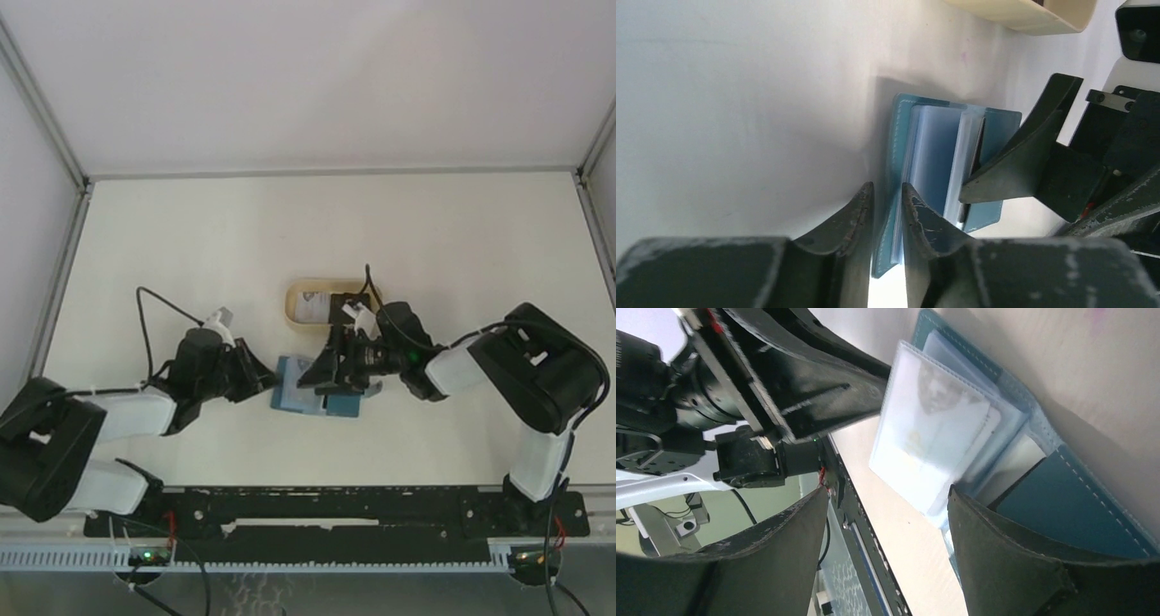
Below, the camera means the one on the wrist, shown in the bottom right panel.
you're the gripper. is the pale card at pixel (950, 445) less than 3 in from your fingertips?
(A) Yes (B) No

(A)

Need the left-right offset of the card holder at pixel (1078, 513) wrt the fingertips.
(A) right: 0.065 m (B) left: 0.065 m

(A)

